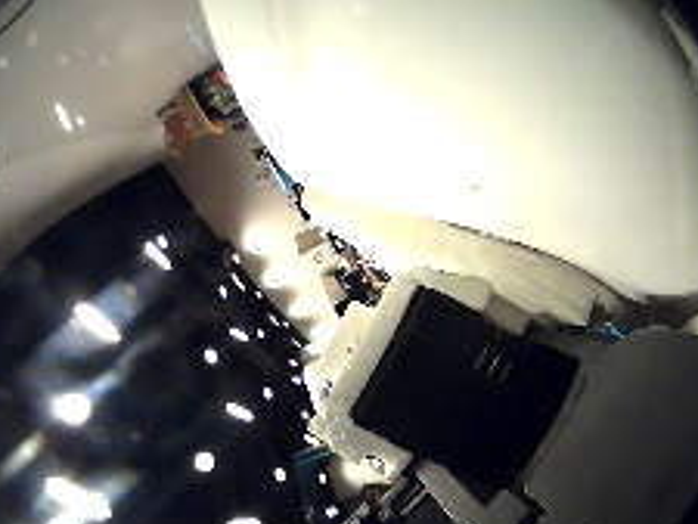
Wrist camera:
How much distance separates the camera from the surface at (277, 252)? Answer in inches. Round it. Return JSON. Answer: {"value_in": 231}
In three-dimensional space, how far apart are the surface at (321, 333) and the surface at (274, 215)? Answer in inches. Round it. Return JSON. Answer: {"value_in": 150}
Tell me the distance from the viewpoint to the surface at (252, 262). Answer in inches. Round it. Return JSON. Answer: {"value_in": 232}
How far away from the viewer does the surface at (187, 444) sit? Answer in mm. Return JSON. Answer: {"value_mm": 2172}
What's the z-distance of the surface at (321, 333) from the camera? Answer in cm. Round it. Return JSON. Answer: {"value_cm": 702}
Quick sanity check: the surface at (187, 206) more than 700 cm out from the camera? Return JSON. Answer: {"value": false}
